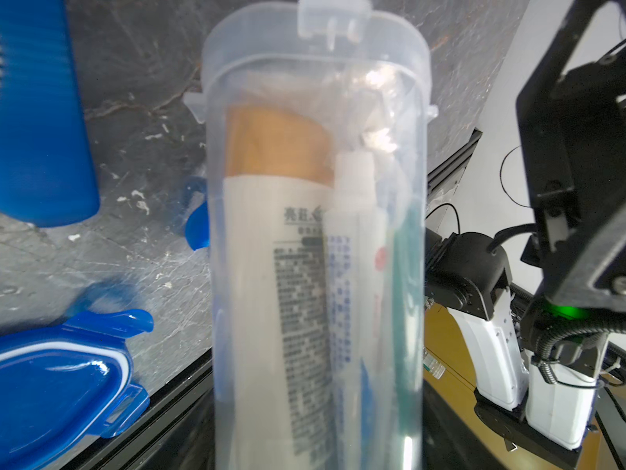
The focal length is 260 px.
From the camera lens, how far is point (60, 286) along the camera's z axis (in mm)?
112

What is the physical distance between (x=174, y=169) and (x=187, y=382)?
16.4cm

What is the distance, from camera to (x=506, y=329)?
0.309 meters

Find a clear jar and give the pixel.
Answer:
[314, 244]

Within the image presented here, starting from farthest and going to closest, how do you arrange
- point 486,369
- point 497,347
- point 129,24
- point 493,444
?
point 486,369 > point 497,347 > point 129,24 > point 493,444

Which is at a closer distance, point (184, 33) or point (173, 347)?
point (184, 33)

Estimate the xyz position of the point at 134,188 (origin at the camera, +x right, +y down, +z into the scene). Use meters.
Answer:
(-0.076, -0.019, 0.113)

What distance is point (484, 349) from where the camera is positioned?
32.7 centimetres

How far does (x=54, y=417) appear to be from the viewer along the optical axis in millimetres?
136

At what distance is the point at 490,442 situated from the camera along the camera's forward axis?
65 mm

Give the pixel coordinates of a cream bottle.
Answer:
[270,292]

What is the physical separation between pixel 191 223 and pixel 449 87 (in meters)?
0.318

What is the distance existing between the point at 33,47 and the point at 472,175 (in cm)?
64.0

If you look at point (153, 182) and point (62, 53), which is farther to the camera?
point (153, 182)

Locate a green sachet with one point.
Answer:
(407,292)

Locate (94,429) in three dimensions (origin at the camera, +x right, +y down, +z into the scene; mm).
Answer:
(-128, 107, 156)

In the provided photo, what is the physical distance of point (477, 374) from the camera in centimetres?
37.0

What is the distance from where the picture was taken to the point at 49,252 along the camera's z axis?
103mm

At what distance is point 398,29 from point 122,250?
0.441 ft

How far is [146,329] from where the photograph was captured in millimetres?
139

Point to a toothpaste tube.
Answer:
(353, 277)
